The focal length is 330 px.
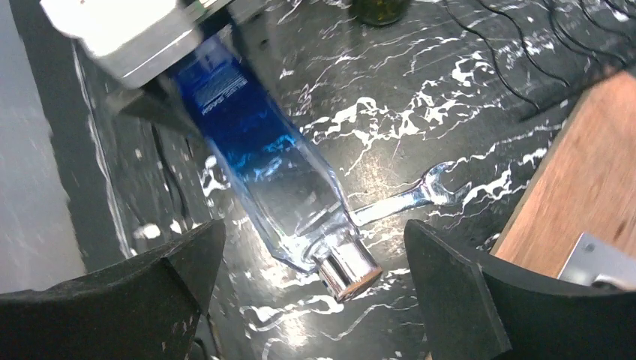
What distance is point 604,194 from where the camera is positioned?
1.097 ft

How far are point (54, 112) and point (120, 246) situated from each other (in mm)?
180

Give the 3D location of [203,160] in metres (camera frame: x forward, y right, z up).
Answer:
(0.371, -0.131, 0.026)

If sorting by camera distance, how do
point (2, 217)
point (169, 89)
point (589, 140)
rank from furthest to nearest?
point (2, 217), point (589, 140), point (169, 89)

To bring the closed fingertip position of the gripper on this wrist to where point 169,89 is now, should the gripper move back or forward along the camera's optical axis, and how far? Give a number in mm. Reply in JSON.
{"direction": "forward", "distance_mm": 91}

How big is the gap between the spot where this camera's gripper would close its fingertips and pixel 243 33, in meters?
0.13

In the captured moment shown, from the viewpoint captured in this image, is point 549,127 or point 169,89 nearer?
point 169,89

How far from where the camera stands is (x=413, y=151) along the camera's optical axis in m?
0.36

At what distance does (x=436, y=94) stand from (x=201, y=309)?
0.33 metres

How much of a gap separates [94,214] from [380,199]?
327 millimetres

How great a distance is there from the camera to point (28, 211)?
0.37 m

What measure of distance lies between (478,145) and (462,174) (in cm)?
3.8

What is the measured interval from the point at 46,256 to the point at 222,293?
208 mm

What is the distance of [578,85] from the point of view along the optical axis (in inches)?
13.97

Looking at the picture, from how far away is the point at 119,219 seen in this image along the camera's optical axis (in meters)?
0.37

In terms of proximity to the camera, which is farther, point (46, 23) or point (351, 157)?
point (46, 23)

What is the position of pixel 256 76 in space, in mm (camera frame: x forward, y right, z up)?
(254, -49, 83)

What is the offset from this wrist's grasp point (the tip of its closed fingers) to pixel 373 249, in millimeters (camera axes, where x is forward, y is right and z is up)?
(206, 61, -53)

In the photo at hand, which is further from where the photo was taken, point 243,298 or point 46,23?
point 46,23

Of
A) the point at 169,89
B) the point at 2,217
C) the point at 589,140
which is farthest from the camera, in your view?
the point at 2,217

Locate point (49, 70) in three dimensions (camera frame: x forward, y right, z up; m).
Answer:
(0.385, -0.323, 0.136)

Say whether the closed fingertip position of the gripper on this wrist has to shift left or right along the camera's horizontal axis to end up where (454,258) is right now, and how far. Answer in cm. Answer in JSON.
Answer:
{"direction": "right", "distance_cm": 4.2}

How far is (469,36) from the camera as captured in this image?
0.37m

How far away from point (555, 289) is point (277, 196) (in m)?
0.17

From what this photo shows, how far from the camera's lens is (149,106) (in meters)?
0.20

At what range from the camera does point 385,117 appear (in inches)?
14.34

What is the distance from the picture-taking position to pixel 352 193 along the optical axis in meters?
0.36
